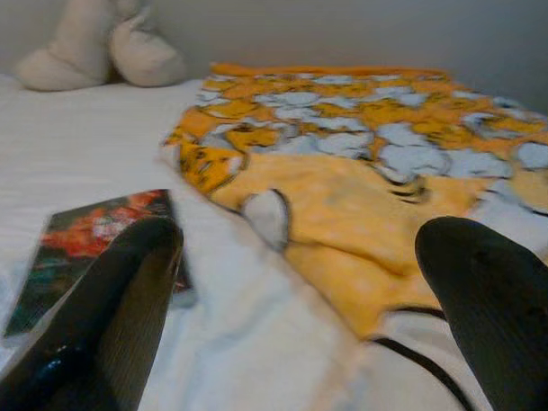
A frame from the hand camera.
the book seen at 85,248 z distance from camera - 0.36 meters
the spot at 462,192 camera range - 0.40 meters
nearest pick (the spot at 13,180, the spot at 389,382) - the spot at 389,382
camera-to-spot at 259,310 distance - 0.30 meters
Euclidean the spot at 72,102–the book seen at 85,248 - 0.72 meters
